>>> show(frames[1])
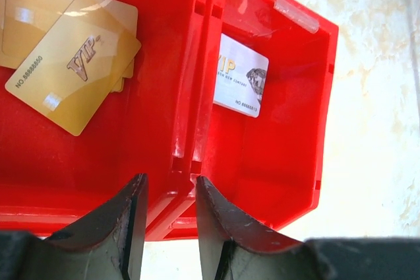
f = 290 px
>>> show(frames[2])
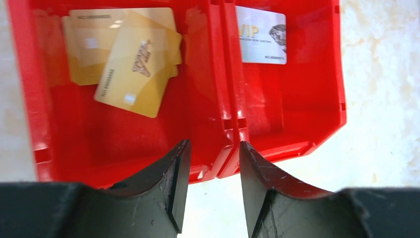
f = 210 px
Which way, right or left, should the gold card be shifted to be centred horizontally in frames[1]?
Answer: Right
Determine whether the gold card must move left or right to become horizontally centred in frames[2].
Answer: Right
